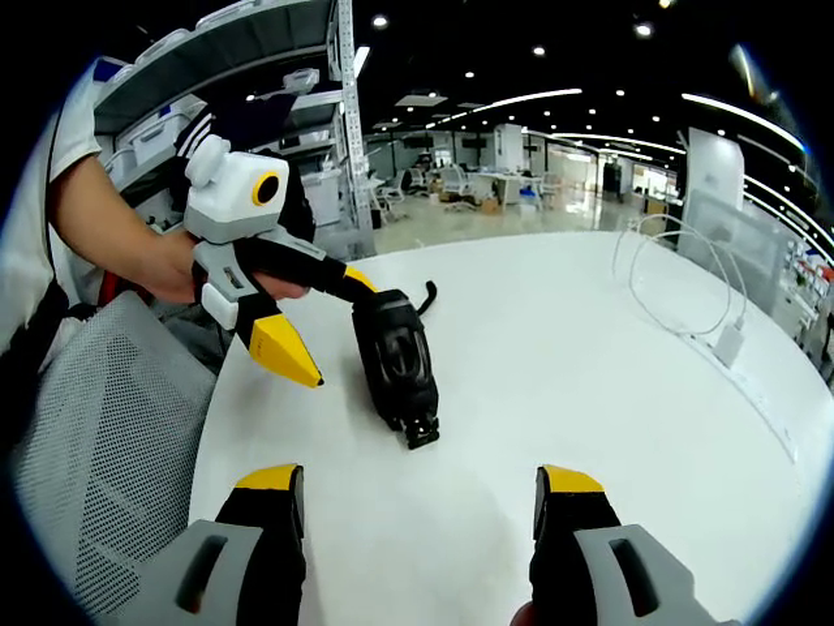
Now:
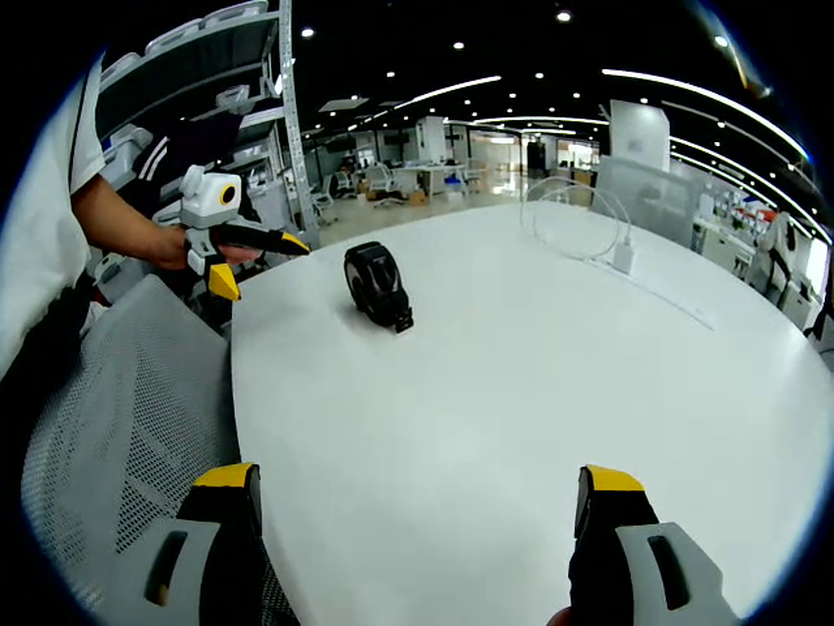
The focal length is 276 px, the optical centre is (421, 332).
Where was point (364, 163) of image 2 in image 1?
[440, 163]
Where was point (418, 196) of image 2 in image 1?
[491, 204]
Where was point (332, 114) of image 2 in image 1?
[410, 109]
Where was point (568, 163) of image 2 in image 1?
[643, 190]
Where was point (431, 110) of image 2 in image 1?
[510, 117]
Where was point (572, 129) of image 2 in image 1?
[649, 155]
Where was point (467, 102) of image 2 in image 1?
[546, 113]
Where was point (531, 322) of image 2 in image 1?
[611, 465]
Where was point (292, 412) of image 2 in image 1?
hidden
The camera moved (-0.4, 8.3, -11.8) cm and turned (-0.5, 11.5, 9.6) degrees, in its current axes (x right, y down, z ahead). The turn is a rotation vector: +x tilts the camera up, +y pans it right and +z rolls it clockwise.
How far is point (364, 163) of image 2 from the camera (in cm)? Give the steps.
Same point in image 1: (440, 163)
Lens distortion: too large to triangulate
Estimated depth ≈ 506.4 cm
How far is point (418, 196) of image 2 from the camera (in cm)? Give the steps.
Same point in image 1: (491, 204)
Lens distortion: too large to triangulate
Estimated depth ≈ 432.6 cm
